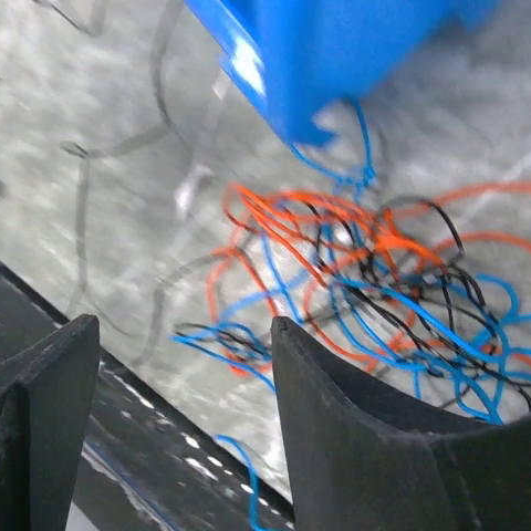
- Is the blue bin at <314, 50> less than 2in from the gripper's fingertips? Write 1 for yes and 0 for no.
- 0
